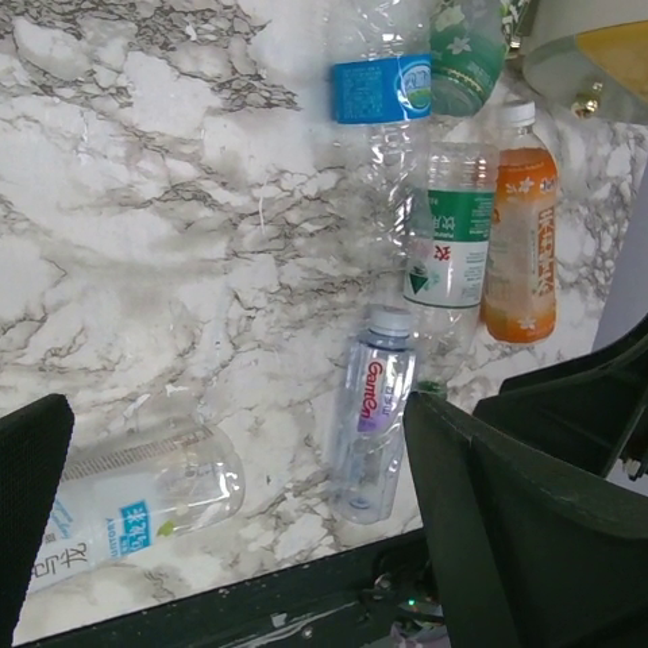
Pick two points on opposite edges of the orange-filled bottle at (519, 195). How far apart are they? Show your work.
Actual size ~ 21.6 cm
Edges: (518, 342), (521, 101)
Size in the image = sqrt((521 - 518)**2 + (342 - 101)**2) = 241 px
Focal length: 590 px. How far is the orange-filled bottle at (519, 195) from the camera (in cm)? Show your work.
Depth = focal length * actual size / size in the image = 590 * 21.6 / 241 = 52.9 cm
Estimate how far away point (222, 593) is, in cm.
48.3
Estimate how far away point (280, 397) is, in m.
0.463
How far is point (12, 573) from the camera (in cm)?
11.5
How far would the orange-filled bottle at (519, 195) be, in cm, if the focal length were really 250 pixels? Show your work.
Depth = focal length * actual size / size in the image = 250 * 21.6 / 241 = 22.4 cm
